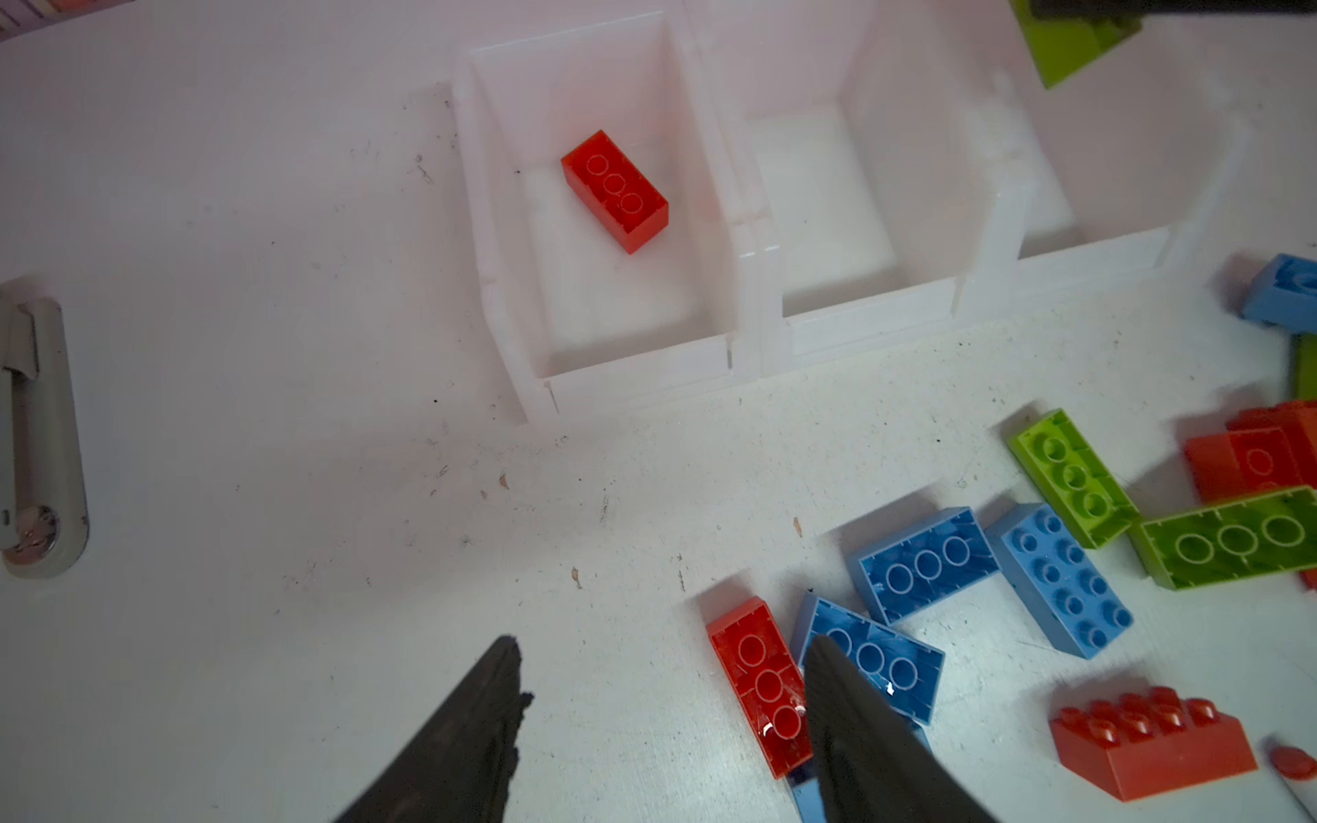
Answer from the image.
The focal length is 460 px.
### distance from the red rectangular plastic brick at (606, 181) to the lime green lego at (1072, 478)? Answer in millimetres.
I'd say 305 mm.

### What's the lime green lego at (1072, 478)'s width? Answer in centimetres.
That'd be about 4 cm.

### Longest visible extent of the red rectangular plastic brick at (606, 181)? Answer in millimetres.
Approximately 69 mm.

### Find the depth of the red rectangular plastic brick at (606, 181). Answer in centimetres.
Looks like 27 cm.

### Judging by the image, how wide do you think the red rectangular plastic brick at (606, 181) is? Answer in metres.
Something like 0.04 m.

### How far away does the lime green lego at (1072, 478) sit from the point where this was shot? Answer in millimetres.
The lime green lego at (1072, 478) sits about 253 mm away.

